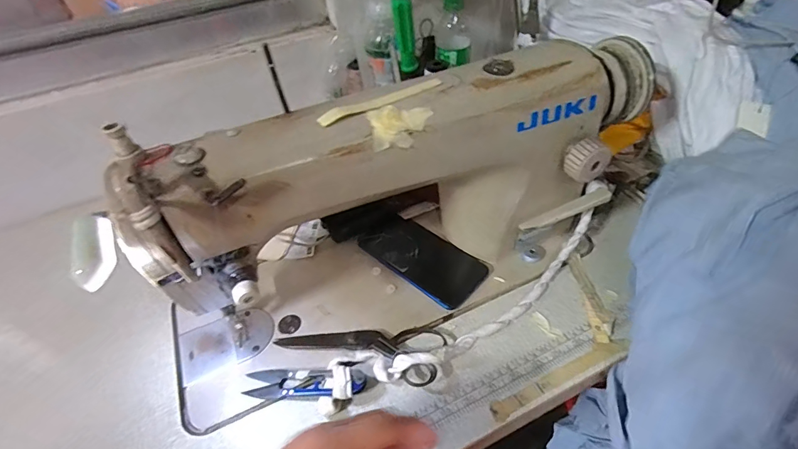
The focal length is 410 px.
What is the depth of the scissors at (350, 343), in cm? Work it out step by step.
Opposite edges: (279, 338), (431, 382)
Real size parallel to the image plane ≈ 15.5 cm
Apparent size = √((431 - 279)² + (382 - 338)²) = 158 px
Depth = focal length · real size / apparent size = 410 · 15.5 / 158 = 40.2 cm
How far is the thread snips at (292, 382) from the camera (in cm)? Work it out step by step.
Opposite edges: (247, 377), (367, 377)
Real size parallel to the image plane ≈ 11.3 cm
Apparent size = 367 - 247 = 120 px
Depth = focal length · real size / apparent size = 410 · 11.3 / 120 = 38.6 cm
